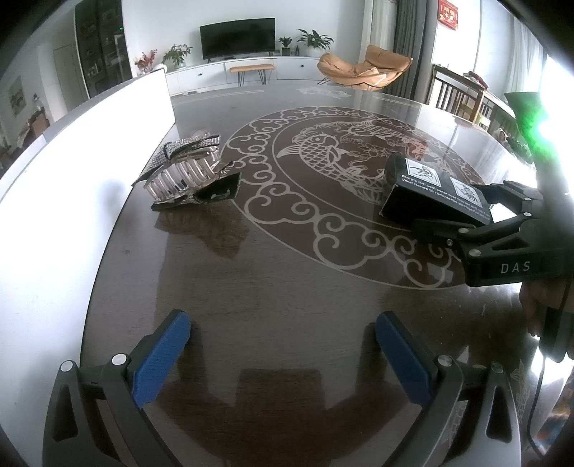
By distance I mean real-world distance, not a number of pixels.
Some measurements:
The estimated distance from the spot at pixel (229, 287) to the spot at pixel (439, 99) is 2.698 m.
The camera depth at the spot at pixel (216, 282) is 0.131 m.
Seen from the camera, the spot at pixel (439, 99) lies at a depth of 1.487 m.
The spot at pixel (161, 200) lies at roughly 0.163 m from the camera.
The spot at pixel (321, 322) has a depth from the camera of 0.116 m.
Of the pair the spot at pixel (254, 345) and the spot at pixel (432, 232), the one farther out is the spot at pixel (432, 232).
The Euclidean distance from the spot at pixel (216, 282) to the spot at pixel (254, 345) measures 0.045 m.
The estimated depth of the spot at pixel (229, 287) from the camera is 0.129 m.
